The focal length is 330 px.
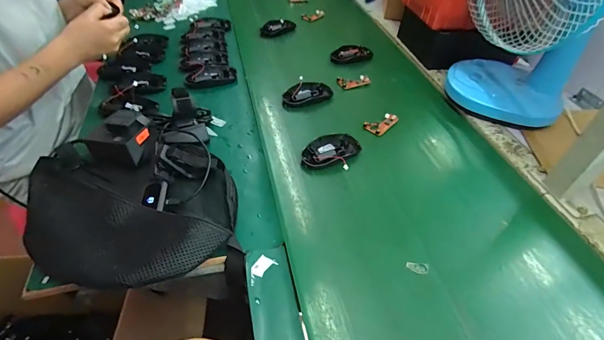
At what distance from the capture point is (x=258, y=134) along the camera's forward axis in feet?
1.931

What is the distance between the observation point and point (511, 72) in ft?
2.238

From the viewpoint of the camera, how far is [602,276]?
0.418 m

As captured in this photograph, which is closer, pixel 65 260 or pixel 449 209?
pixel 65 260

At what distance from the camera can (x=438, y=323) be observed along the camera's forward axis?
0.379 meters

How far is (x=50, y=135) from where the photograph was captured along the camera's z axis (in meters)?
0.705

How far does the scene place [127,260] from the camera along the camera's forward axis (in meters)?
0.408

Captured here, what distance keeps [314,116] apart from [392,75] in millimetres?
246

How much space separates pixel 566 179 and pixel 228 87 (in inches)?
23.55

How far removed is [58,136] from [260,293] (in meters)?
0.613

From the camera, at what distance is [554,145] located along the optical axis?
1.975 feet

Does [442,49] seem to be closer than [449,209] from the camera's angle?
No

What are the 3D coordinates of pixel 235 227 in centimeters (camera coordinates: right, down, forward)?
(-8.7, 7.5, 43.7)

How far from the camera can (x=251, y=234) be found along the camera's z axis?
1.442 feet

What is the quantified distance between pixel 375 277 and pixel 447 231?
0.408ft

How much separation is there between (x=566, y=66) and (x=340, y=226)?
527 millimetres

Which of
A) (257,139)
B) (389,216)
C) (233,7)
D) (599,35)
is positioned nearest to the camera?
(389,216)

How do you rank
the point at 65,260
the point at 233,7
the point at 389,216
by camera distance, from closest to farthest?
the point at 65,260 < the point at 389,216 < the point at 233,7

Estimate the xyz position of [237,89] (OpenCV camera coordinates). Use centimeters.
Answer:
(-13.2, -16.4, 68.2)

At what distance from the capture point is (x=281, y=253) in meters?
0.423

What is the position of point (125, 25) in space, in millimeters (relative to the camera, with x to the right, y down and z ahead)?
(-338, -276, 640)

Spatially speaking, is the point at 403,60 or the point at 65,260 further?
the point at 403,60
